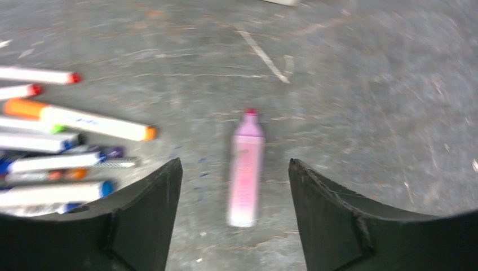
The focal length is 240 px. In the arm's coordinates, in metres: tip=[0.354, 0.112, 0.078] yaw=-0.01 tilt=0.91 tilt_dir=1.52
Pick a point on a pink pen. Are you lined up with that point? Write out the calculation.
Pink pen: at (248, 139)
Spot straight below the gripper: (232, 156)
Error right in the image: about 0.013 m
Error up in the image: about 0.015 m
Image right, in the arm's axes = (cos(yaw), sin(yaw)) = (cos(-0.01), sin(-0.01)) = (1.000, -0.010)
Image up, in the arm's axes = (-sin(yaw), cos(yaw)) = (0.010, 1.000)
Move = error right * image right + error up * image up = 0.013 * (1.000, -0.010) + 0.015 * (0.010, 1.000) = (0.013, 0.015) m
Goal = tip + move = (0.354, 0.112) + (0.013, 0.015) = (0.367, 0.127) m
Distance to move = sqrt(0.013^2 + 0.015^2) = 0.01985 m
Lined up (within 0.02 m)? 0.01985 < 0.02, so yes
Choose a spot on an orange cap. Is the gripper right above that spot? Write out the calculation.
Orange cap: at (74, 174)
Spot straight below the gripper: (232, 156)
Error right in the image: about -0.136 m
Error up in the image: about -0.015 m
Image right, in the arm's axes = (cos(yaw), sin(yaw)) = (cos(-0.01), sin(-0.01)) = (1.000, -0.010)
Image up, in the arm's axes = (-sin(yaw), cos(yaw)) = (0.010, 1.000)
Move = error right * image right + error up * image up = -0.136 * (1.000, -0.010) + (-0.015) * (0.010, 1.000) = (-0.136, -0.014) m
Goal = tip + move = (0.354, 0.112) + (-0.136, -0.014) = (0.218, 0.098) m
Distance to move = sqrt((-0.136)^2 + (-0.014)^2) = 0.137 m
Lined up (within 0.02 m)? 0.137 >= 0.02, so no
